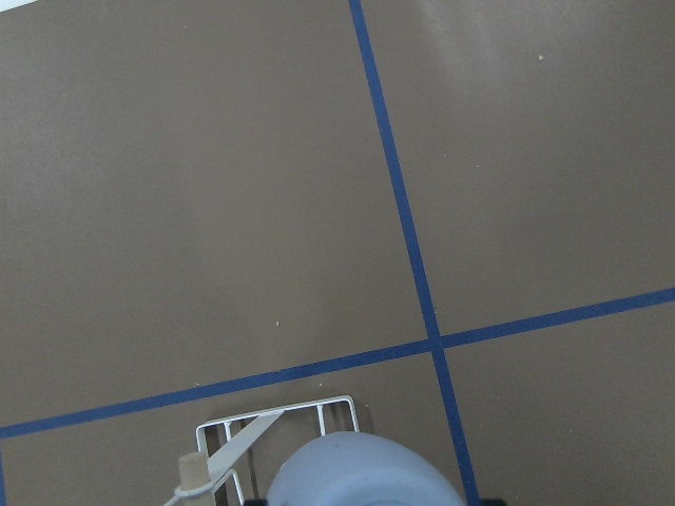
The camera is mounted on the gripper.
Q: Identify whichever of pixel <625, 199> and the cup at <364, 474> lies farther from the camera.
(a) the cup at <364, 474> (b) pixel <625, 199>
A: b
Q: Distance of pixel <164, 170> from the lens?
(a) 44.4 cm (b) 29.3 cm (c) 67.2 cm
A: a
Q: Depth to pixel <364, 399>, please.
(a) 23.1 cm (b) 40.3 cm
A: b
Q: Depth of pixel <182, 58> from the viewer?
(a) 66.8 cm (b) 45.2 cm
A: b
Q: Estimate the real-world distance between pixel <61, 84> and the cup at <364, 474>.
(a) 68.6 cm (b) 21.5 cm (c) 31.7 cm (d) 46.6 cm
A: d
